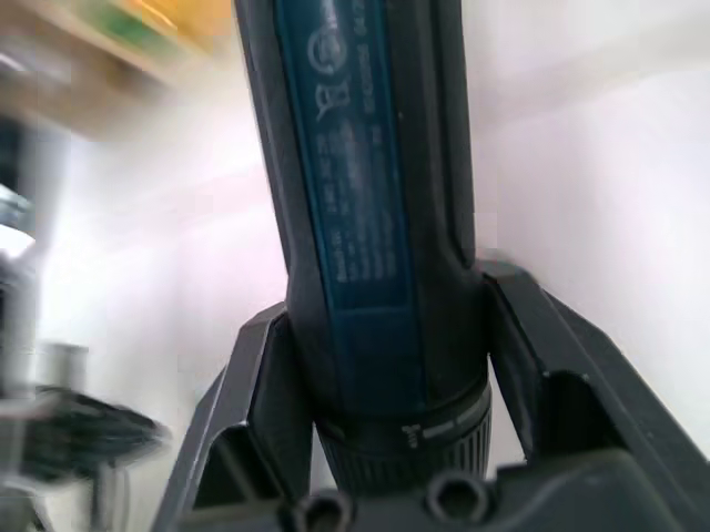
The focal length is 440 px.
1. Can you tell if point (401,340) is more than 13 cm away from the camera?
(a) Yes
(b) No
b
2. depth from camera for the black barrel located at (367,223)
(a) 14.4 cm
(b) 6.3 cm
(c) 4.2 cm
(d) 9.5 cm
b
3. I want to know how far point (311,243) is from the camera.
(a) 6.6 cm
(b) 4.0 cm
a
4. 2.7 cm — is point (614,446) closer than that to the camera?
(a) Yes
(b) No
b
5. Where along the depth axis is point (469,256), counting from the camera?
(a) 9.9 cm
(b) 7.1 cm
b
